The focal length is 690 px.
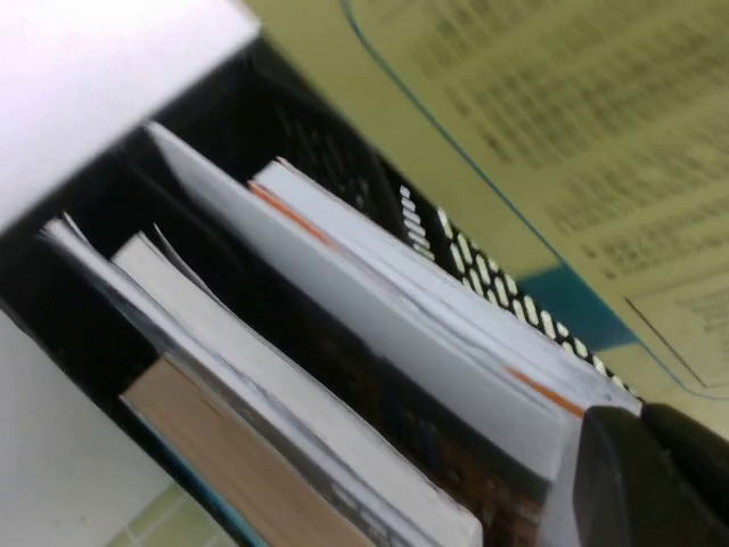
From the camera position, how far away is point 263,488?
0.839ft

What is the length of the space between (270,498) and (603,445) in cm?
17.6

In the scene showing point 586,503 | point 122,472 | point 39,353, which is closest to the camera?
point 586,503

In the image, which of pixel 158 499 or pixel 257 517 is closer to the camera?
pixel 257 517

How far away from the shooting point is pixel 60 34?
32.1cm

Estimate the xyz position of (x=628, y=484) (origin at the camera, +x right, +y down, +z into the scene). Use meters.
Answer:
(0.033, 0.026, 0.088)

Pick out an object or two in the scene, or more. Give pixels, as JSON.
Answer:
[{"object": "upright books", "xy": [343, 377]}]

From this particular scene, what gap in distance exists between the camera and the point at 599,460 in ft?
0.34

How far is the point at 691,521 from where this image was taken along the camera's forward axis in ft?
0.26

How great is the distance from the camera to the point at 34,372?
0.39 metres

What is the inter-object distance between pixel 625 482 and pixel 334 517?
173 mm

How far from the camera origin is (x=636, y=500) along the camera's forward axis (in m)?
0.09

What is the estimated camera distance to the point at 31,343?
1.227 feet

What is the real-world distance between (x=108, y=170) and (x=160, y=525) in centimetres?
32.1

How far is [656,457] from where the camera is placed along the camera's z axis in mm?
94

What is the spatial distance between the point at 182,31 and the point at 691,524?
0.34 meters

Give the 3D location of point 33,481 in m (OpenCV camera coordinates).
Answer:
(-0.208, 0.126, 0.438)

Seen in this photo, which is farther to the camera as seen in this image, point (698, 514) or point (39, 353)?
point (39, 353)
